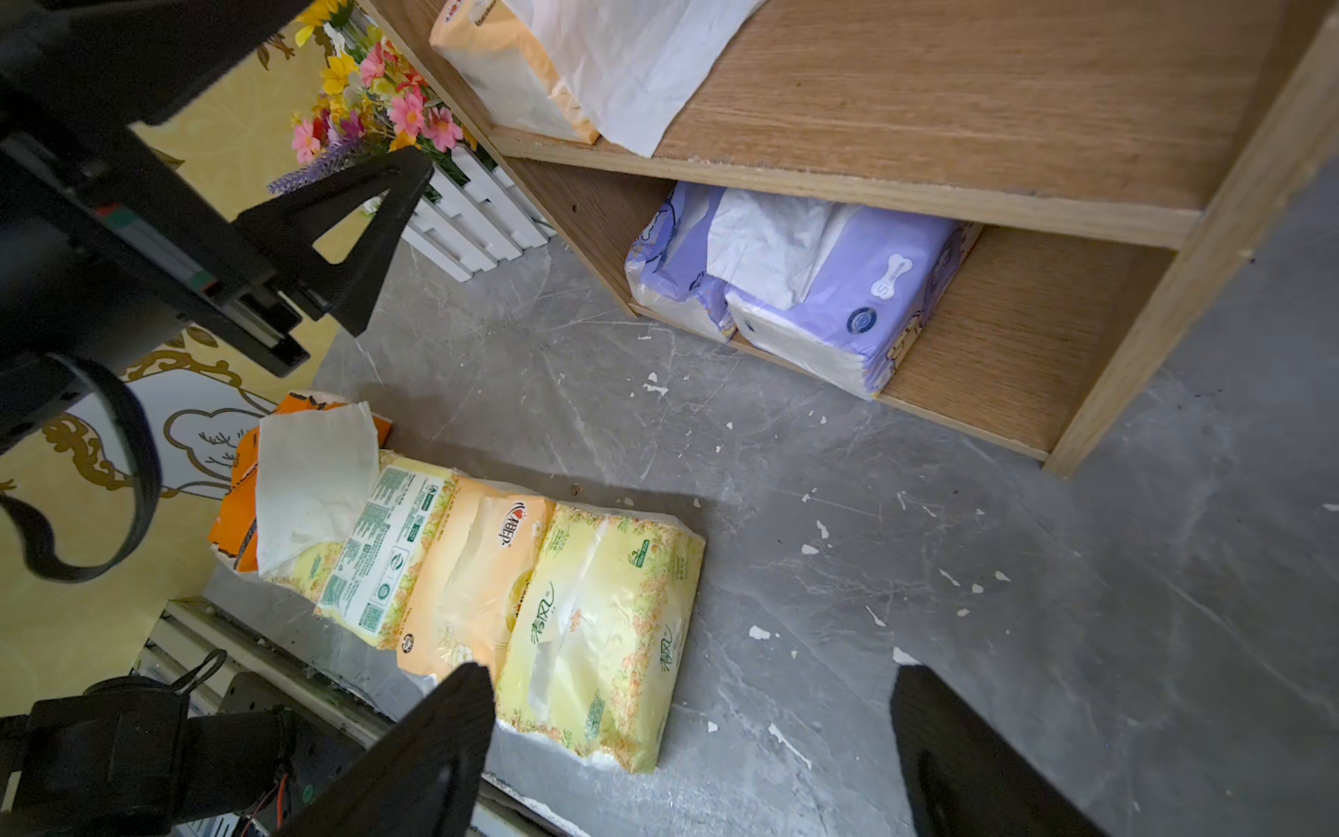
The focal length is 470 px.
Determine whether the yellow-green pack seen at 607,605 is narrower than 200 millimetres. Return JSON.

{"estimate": true}

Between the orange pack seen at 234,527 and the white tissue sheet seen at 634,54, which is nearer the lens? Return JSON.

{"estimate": "white tissue sheet"}

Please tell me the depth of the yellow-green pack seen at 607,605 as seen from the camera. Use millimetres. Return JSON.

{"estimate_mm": 262}

